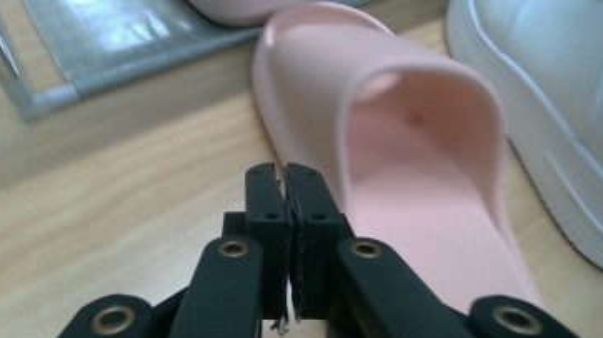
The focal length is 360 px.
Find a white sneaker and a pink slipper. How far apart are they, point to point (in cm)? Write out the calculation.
White sneaker: pixel (532, 42), depth: about 22.1 cm
Pink slipper: pixel (380, 114), depth: about 22.2 cm
Difference across the image: about 10.3 cm
Depth difference = 22.2 - 22.1 = 0.1 cm
Distance = sqrt(difference across the image^2 + depth difference^2) = sqrt(10.3^2 + 0.1^2) = 10.3 cm
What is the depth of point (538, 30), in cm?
21.9
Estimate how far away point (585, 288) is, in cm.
18.9
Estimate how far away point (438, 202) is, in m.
0.20
